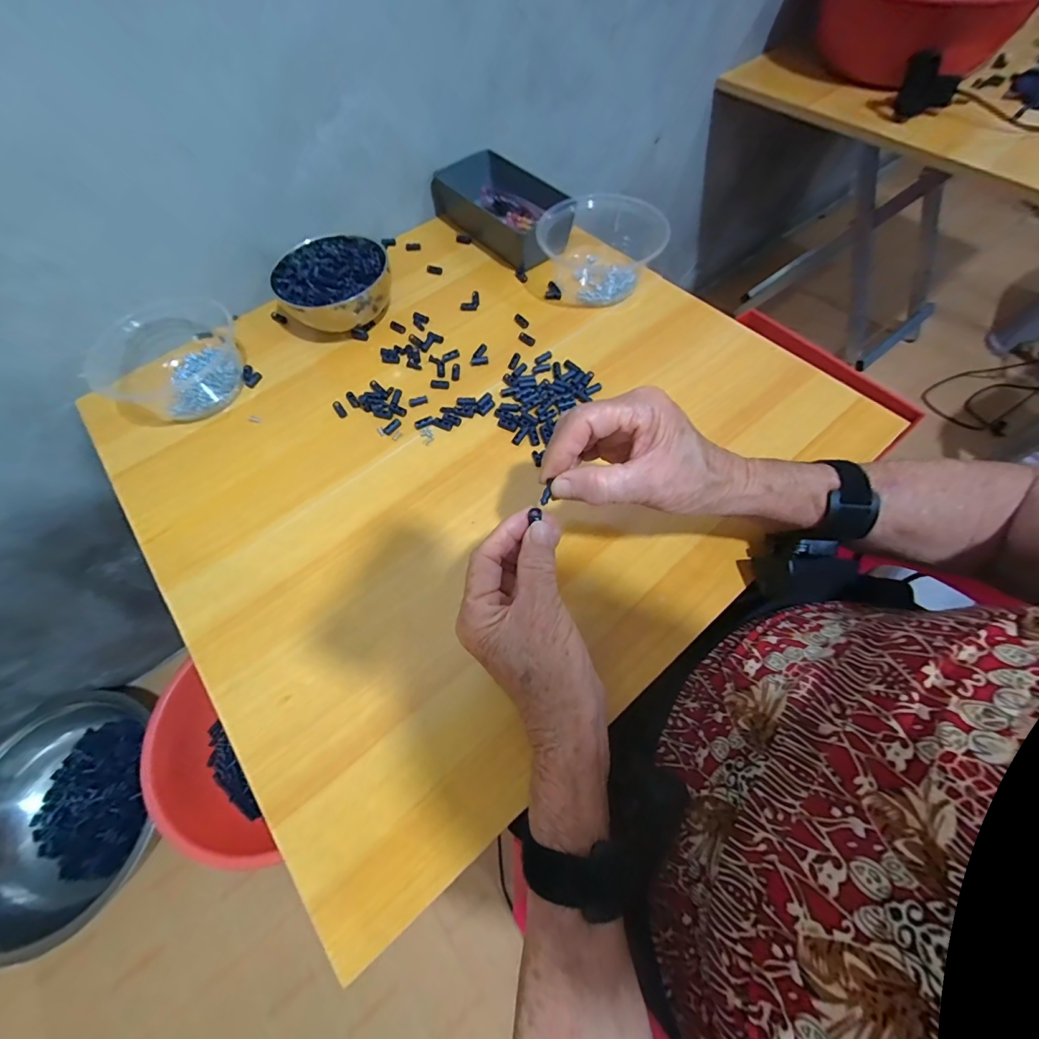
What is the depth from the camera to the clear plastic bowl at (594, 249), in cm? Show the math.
Edges: (535, 236), (670, 236)
Actual size across the line of sight ≈ 15.5 cm
Size in the image = 670 - 535 = 135 px
Focal length ≈ 440 px
Depth = focal length · actual size / size in the image = 440 · 15.5 / 135 = 50.5 cm
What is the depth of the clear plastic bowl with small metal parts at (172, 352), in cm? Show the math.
Edges: (85, 362), (244, 362)
Actual size across the line of sight ≈ 16.5 cm
Size in the image = 244 - 85 = 159 px
Depth = focal length · actual size / size in the image = 440 · 16.5 / 159 = 45.7 cm
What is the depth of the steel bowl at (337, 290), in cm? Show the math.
Edges: (269, 283), (391, 283)
Actual size across the line of sight ≈ 13.7 cm
Size in the image = 391 - 269 = 122 px
Depth = focal length · actual size / size in the image = 440 · 13.7 / 122 = 49.4 cm
